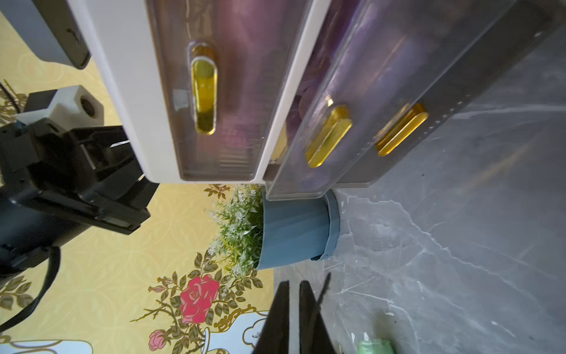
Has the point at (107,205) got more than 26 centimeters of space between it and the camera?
no
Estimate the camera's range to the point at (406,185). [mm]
Roughly 219 millimeters from the viewpoint.
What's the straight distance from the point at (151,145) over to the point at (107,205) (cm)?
Straight line: 7.5 centimeters.
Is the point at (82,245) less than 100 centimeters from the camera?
yes
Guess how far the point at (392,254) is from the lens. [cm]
About 22.7 centimeters from the camera.
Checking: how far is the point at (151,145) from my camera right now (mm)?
Its depth is about 132 millimeters.
